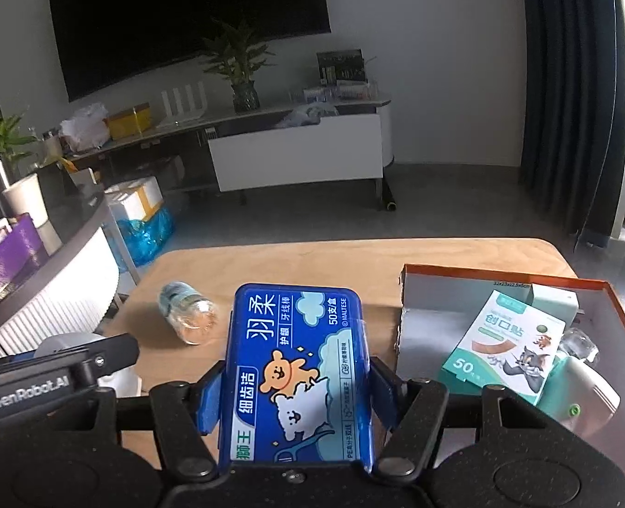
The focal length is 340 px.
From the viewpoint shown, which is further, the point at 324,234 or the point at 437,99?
the point at 437,99

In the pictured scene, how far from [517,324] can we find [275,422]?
196 millimetres

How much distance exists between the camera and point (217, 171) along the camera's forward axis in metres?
1.177

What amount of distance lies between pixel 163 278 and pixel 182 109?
1.280 meters

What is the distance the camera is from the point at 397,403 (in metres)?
0.094

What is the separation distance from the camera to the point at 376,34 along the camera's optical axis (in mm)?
1222

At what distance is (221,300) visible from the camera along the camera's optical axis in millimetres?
374

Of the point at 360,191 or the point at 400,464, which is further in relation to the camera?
the point at 360,191

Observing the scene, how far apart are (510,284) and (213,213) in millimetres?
1376

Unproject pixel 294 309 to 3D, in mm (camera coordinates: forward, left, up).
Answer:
(133, 7, -22)

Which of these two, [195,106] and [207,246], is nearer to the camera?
[207,246]

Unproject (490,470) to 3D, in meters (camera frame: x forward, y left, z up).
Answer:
(0.048, -0.034, -0.039)

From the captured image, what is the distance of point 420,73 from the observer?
129.2 centimetres

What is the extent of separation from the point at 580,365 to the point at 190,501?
0.245 meters

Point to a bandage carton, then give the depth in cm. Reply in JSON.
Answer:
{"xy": [506, 344], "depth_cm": 20.1}

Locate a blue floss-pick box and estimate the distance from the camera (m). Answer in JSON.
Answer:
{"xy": [298, 372], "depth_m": 0.116}

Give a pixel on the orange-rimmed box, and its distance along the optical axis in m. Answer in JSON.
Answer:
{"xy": [502, 275], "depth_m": 0.284}

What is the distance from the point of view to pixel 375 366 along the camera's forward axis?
0.119 metres

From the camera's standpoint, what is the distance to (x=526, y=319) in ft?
0.709

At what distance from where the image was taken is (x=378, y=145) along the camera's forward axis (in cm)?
108.4
